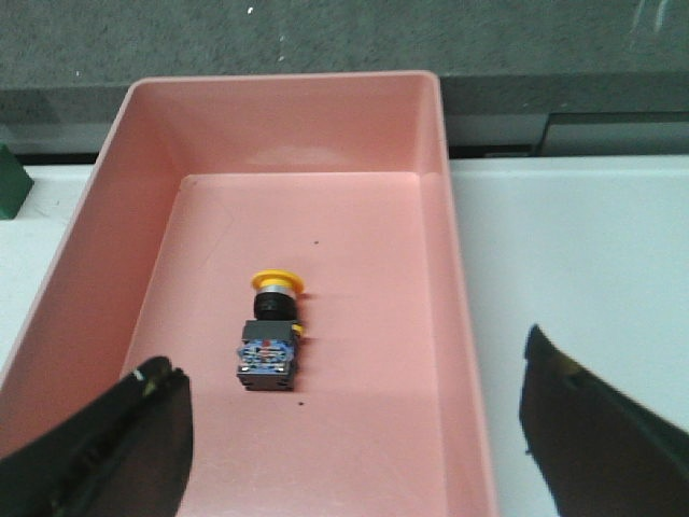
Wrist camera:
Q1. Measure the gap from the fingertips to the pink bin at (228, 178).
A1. Approx. 0.393 m.

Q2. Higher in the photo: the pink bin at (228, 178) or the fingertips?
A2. The pink bin at (228, 178).

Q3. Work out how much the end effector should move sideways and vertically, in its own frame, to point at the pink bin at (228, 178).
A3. 0.108 m left, 0.041 m down.

